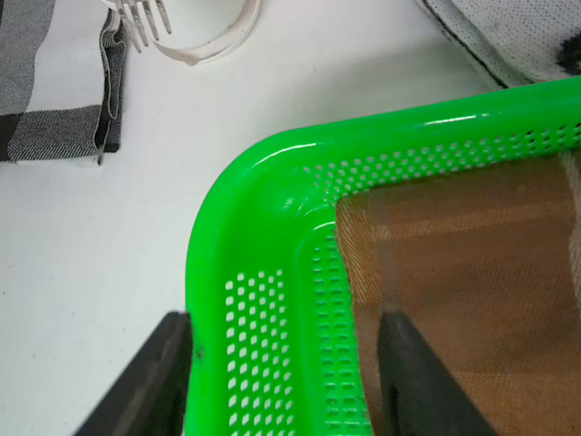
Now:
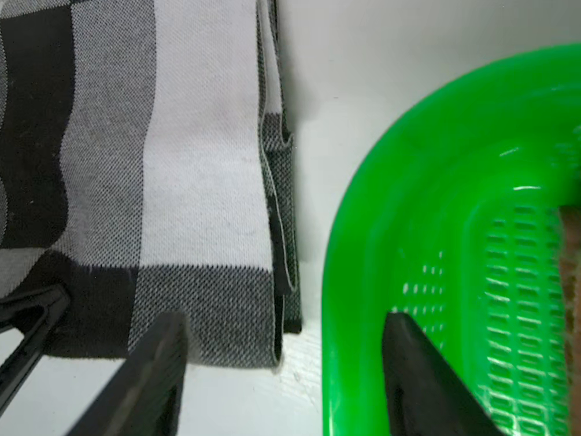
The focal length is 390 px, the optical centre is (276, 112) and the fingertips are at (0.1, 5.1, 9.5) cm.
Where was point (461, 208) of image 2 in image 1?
[289, 238]
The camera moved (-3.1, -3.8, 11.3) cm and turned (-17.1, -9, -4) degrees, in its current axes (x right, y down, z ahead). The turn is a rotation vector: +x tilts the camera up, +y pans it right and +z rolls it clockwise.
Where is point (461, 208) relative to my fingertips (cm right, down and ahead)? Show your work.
Same point in image 1: (289, 238)
Lens distortion: small
With the camera's turn undone = (289, 238) rotated by (17.1, 9, 4) degrees = (345, 121)
Shift in x = 345 - 461 = -116 px
Pixels from centre = 345 - 276 = 69 px
Depth = (focal length * move right - pixels from centre * move ahead) / shift = (390 * (-3.1) - 69 * 11.3) / (-116) = (-1209 - 779.7) / (-116) = -1988.7 / (-116) = 17.1 cm
Right of the camera ~ 8.2 cm
Down from the camera ~ 3.9 cm
From the fingertips = (right, down, depth) - fingertips = (8.2, 3.9, 17.1) - (0.1, 5.1, 9.5) = (8.1, -1.2, 7.6) cm
Would the fingertips close on that exact spot? no
